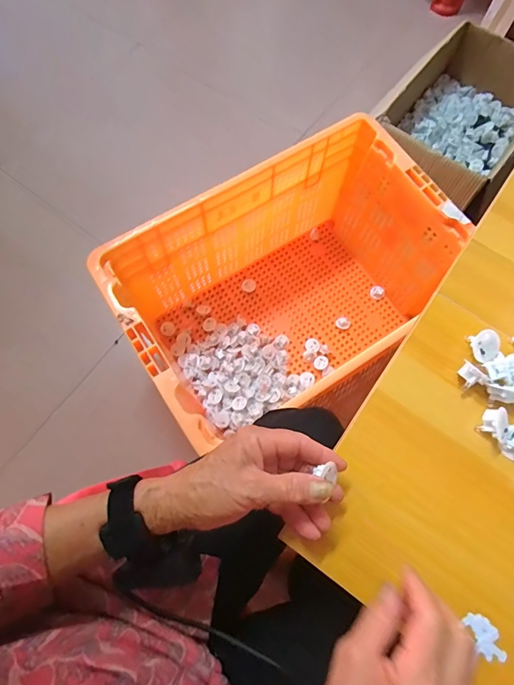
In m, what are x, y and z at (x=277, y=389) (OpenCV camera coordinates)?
(0.045, 0.102, 0.865)

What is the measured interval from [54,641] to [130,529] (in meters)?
0.11

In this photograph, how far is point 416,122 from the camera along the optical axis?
3.588 feet

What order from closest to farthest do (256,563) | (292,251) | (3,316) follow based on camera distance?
1. (256,563)
2. (292,251)
3. (3,316)

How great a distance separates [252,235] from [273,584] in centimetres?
66.3

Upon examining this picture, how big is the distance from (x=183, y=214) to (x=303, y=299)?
1.229 ft

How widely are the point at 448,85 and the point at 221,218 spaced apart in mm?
877

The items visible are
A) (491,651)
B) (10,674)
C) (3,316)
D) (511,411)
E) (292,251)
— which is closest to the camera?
(10,674)

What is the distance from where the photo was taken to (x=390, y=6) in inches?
51.71

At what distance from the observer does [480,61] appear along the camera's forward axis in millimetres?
1081

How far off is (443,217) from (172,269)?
1.704 feet

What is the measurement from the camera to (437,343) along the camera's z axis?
409mm

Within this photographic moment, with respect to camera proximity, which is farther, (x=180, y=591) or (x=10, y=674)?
(x=180, y=591)

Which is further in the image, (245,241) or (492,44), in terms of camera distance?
(492,44)

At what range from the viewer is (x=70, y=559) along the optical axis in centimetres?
31.1

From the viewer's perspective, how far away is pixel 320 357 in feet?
2.96

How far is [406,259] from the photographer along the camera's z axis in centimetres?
83.2

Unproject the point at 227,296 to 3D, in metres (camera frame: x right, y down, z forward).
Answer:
(-0.070, -0.110, 0.959)

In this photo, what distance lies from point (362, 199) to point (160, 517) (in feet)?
2.49

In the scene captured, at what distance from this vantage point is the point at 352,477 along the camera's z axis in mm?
375

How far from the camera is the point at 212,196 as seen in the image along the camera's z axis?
704 mm

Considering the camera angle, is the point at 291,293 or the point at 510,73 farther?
the point at 510,73

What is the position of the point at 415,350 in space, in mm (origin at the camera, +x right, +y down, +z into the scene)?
(162, 9, 409)
